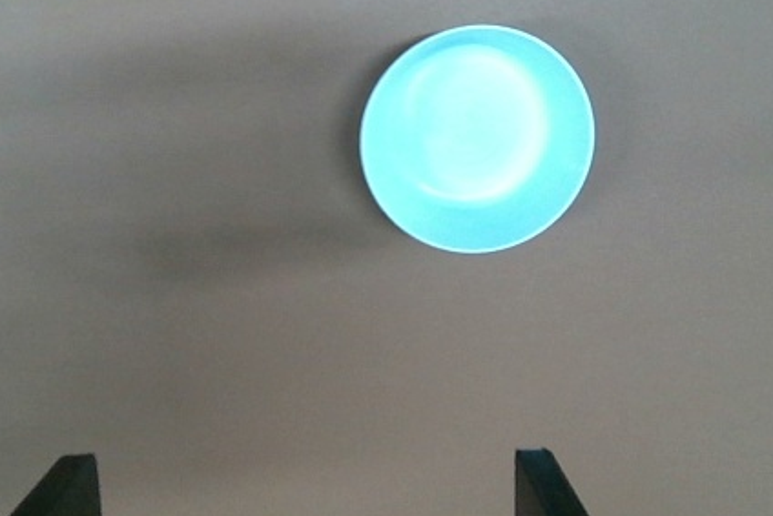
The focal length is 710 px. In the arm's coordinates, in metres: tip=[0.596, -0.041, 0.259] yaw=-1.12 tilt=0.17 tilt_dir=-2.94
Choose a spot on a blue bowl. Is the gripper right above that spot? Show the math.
Blue bowl: at (478, 123)
Going straight down, the gripper lands at: (350, 183)
Error right in the picture ≈ 0.073 m
Error up in the picture ≈ 0.036 m
Picture right, in the arm's axes = (cos(yaw), sin(yaw)) = (cos(-1.12), sin(-1.12)) = (0.436, -0.900)
Picture up, in the arm's axes = (-sin(yaw), cos(yaw)) = (0.900, 0.436)
Move = error right × picture right + error up × picture up = 0.073 × (0.436, -0.900) + 0.036 × (0.900, 0.436) = (0.064, -0.050) m
New position = tip + move = (0.596, -0.041) + (0.064, -0.050) = (0.660, -0.091) m
Length of the move = √(0.064² + (-0.050)²) = 0.081 m
Lined up (within 0.02 m)? 0.081 ≥ 0.02, so no
